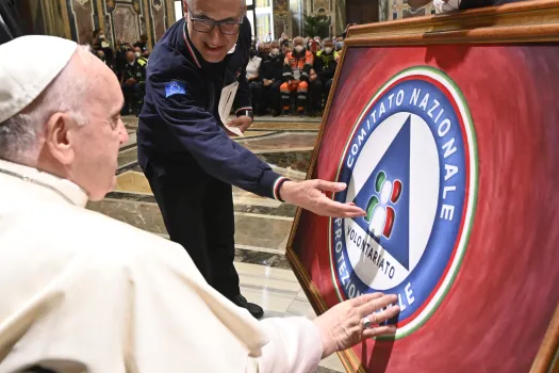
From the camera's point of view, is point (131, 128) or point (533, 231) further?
point (131, 128)

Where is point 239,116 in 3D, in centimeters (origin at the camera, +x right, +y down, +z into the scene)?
(-21, -36, 237)

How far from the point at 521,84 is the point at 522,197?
7.3 inches

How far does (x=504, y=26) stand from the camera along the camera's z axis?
2.74 ft

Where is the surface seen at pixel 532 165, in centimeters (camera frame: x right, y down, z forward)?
(38, -3, 73)

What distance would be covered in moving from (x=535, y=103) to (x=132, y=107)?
9971 mm

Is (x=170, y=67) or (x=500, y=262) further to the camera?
(x=170, y=67)

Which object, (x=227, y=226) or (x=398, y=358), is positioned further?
(x=227, y=226)

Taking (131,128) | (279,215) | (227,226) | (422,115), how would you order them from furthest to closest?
(131,128), (279,215), (227,226), (422,115)

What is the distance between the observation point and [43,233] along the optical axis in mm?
753

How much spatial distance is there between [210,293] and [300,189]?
0.54 metres

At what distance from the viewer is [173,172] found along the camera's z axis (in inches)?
75.9

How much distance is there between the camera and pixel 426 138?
998 mm

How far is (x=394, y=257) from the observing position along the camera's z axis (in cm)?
102

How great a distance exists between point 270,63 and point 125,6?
438 cm

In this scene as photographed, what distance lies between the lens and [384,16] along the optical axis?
66.5ft

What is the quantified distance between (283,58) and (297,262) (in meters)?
8.80

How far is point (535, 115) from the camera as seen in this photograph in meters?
0.74

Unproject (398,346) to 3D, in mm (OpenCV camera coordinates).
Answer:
(230, 310, 941)

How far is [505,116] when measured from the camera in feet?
2.62

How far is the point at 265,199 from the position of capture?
4.32 metres

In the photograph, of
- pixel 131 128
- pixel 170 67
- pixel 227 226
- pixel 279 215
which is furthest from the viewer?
pixel 131 128

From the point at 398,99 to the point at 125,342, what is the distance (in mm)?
793
